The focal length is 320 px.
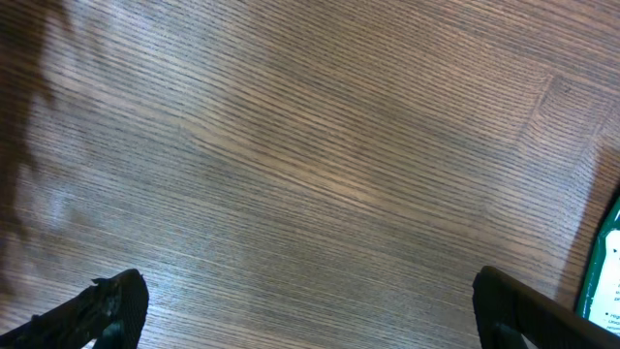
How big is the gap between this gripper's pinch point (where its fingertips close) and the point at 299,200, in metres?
0.073

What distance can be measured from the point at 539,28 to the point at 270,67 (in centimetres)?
13.4

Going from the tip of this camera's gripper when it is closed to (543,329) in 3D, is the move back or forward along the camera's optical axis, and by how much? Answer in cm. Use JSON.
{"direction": "back", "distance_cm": 3.0}

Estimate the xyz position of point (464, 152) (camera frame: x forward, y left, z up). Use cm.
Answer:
(16.4, -8.0, 1.2)

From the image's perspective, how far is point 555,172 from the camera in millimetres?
168

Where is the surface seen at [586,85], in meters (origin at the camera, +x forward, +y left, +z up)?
(0.160, -0.142, 0.046)

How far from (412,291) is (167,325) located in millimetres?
140

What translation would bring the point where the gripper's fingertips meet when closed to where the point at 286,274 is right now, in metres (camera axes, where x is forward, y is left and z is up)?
(0.077, 0.013, -0.021)

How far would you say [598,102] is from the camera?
0.531 feet

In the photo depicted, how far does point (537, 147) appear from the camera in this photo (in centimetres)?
16.5

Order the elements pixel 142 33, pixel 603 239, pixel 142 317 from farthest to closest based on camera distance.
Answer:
pixel 603 239 → pixel 142 33 → pixel 142 317

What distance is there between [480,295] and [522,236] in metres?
0.110

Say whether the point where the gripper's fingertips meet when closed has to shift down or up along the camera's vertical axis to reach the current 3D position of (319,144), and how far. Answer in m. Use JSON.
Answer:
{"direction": "up", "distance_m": 0.049}

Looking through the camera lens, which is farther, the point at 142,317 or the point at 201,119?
the point at 201,119

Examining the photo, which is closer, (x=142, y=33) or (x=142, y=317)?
(x=142, y=317)

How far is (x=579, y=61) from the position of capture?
0.517 ft

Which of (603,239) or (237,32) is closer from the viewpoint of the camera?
(237,32)

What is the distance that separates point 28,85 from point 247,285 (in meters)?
0.146

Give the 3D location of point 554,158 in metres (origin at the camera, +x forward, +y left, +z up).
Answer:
(0.167, -0.130, 0.009)

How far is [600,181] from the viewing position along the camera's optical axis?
170mm

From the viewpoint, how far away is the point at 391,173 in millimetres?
164

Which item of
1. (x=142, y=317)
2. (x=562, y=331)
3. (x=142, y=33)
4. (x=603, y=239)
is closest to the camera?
(x=562, y=331)

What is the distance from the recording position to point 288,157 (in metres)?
0.161

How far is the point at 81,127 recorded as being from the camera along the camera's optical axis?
15.4cm

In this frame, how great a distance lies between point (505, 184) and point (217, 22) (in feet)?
0.553

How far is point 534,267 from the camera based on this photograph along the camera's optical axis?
17.8 centimetres
